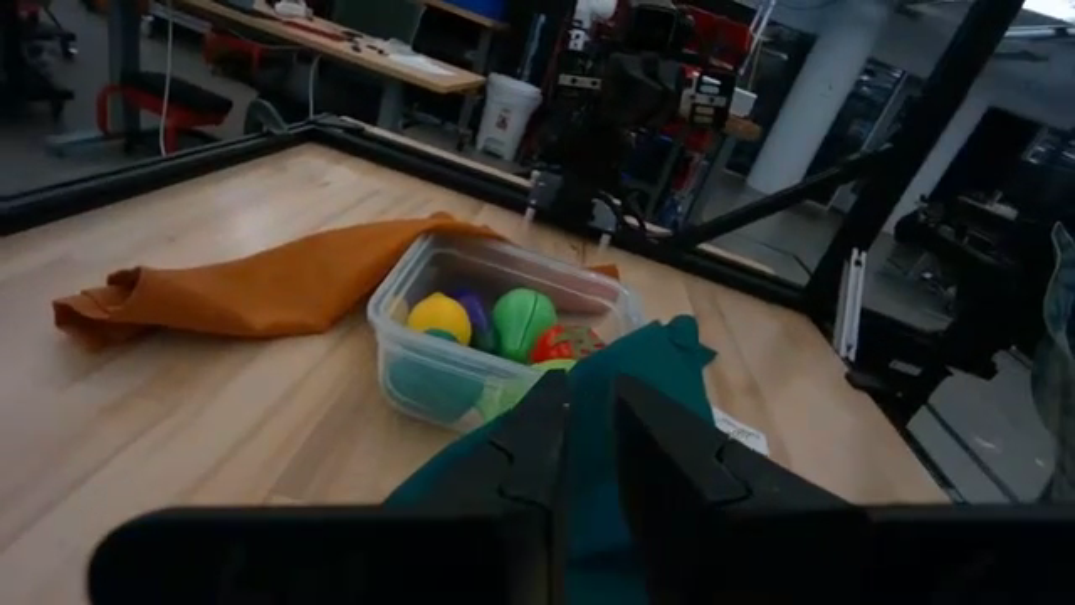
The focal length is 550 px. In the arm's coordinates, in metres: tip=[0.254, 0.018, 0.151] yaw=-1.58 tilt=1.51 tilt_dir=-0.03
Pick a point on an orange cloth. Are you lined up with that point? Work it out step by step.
Orange cloth: pixel (281, 293)
Going straight down, the gripper lands: below the image
Error right in the image: about -0.153 m
Error up in the image: about 0.259 m
Image right, in the arm's axes = (cos(yaw), sin(yaw)) = (cos(-1.58), sin(-1.58)) = (-0.009, -1.000)
Image up, in the arm's axes = (-sin(yaw), cos(yaw)) = (1.000, -0.009)
Move = error right * image right + error up * image up = -0.153 * (-0.009, -1.000) + 0.259 * (1.000, -0.009) = (0.260, 0.151) m
Target = tip + move = (0.254, 0.018) + (0.260, 0.151) = (0.514, 0.169) m
Distance to move = sqrt(0.260^2 + 0.151^2) = 0.301 m
Lined up (within 0.02 m)? 0.301 >= 0.02, so no
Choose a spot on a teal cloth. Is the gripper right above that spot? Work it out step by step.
Teal cloth: pixel (662, 355)
Going straight down, the gripper lands: below the image
Error right in the image: about 0.097 m
Error up in the image: about 0.210 m
Image right, in the arm's axes = (cos(yaw), sin(yaw)) = (cos(-1.58), sin(-1.58)) = (-0.009, -1.000)
Image up, in the arm's axes = (-sin(yaw), cos(yaw)) = (1.000, -0.009)
Move = error right * image right + error up * image up = 0.097 * (-0.009, -1.000) + 0.210 * (1.000, -0.009) = (0.209, -0.099) m
Target = tip + move = (0.254, 0.018) + (0.209, -0.099) = (0.463, -0.081) m
Distance to move = sqrt(0.209^2 + (-0.099)^2) = 0.231 m
Lined up (within 0.02 m)? 0.231 >= 0.02, so no
